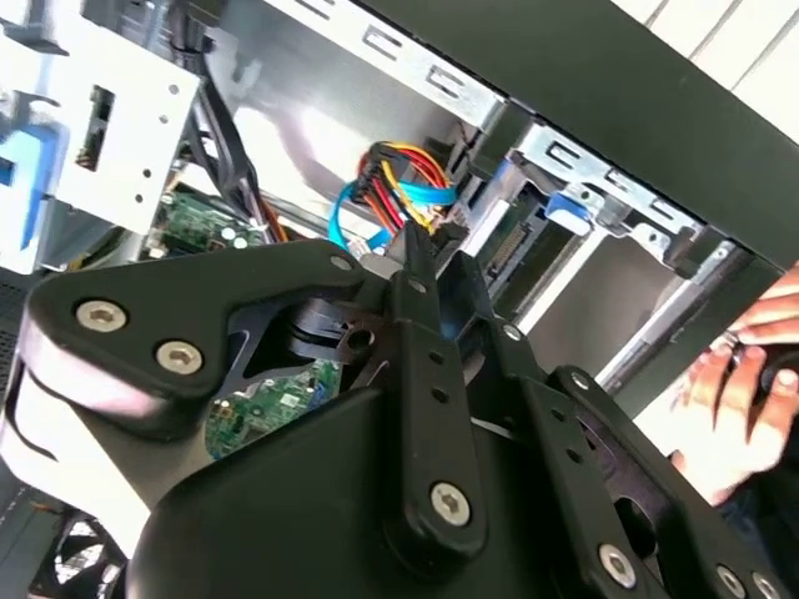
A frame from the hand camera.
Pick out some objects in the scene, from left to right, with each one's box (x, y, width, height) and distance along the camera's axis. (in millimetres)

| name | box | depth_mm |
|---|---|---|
| green circuit board | [147, 192, 115, 65] | 329 |
| black cable | [170, 0, 110, 242] | 215 |
| green circuit board | [206, 361, 134, 98] | 419 |
| multicolored cable bundle | [330, 142, 126, 105] | 178 |
| blue flat cable | [400, 181, 57, 26] | 222 |
| green circuit board | [476, 197, 60, 76] | 204 |

